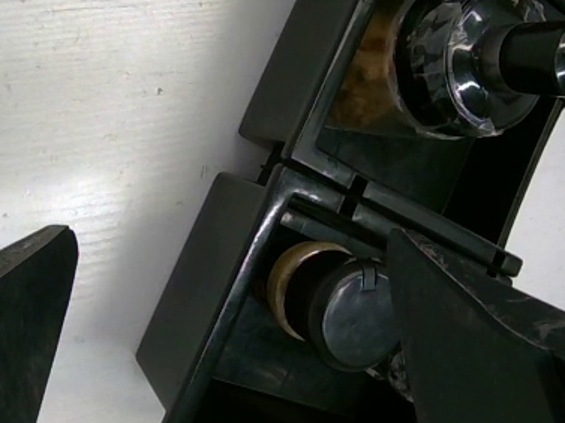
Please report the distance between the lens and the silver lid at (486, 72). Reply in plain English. I'd estimate 20.5 cm.
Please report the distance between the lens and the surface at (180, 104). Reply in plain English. I'd estimate 27.6 cm.
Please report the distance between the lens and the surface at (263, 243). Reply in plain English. I'd estimate 22.5 cm.
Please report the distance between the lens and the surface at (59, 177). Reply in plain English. I'd estimate 25.7 cm.
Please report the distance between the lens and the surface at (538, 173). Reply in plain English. I'd estimate 39.8 cm.
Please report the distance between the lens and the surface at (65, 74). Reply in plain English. I'd estimate 24.9 cm.
